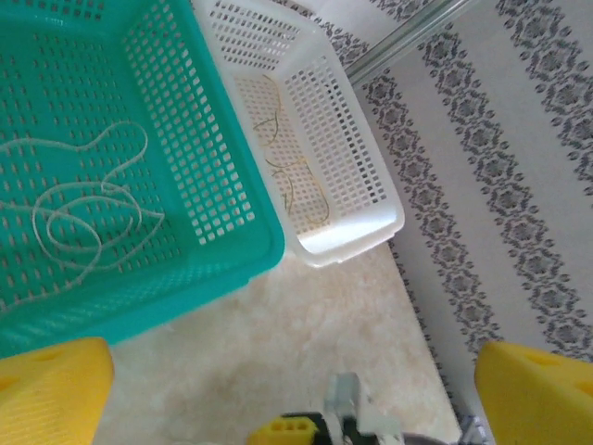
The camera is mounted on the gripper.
The lateral move that lines the hand up with the teal basket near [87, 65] is 217 mm left.
In the wrist camera image, the vertical offset of the teal basket from the gripper's pointing line is 57 mm up.
Looking down the gripper's axis, the fingertips are behind the teal basket by 344 mm.
